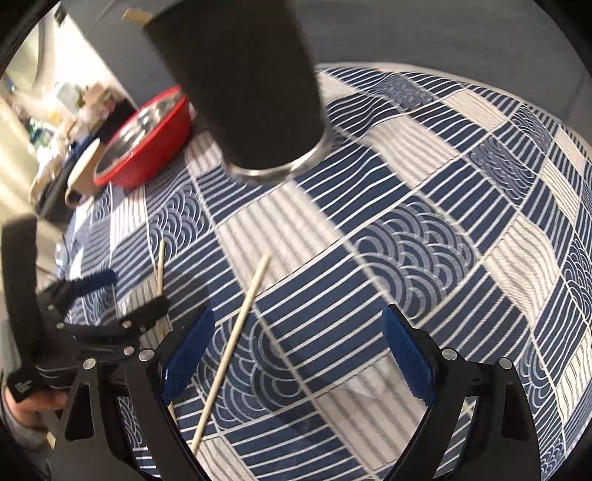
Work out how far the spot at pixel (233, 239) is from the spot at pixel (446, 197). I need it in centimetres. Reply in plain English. Measured point to point, the spot at pixel (233, 239) and the spot at pixel (446, 197) are 17.3 centimetres apart.
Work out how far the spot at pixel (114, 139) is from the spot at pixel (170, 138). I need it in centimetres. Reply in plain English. Measured point to point, the spot at pixel (114, 139) and the spot at pixel (170, 138) are 16.5 centimetres apart.
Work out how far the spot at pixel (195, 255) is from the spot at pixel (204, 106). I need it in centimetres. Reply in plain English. Measured point to point, the spot at pixel (195, 255) and the spot at pixel (204, 106) are 12.1 centimetres apart.
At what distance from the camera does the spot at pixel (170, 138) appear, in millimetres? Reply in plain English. The depth of the spot at pixel (170, 138) is 215 millimetres.
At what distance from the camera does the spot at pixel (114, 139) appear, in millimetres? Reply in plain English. Looking through the camera, the spot at pixel (114, 139) is about 256 millimetres away.
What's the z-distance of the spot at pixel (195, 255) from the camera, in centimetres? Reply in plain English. The camera sees the spot at pixel (195, 255) at a depth of 18.1 centimetres.
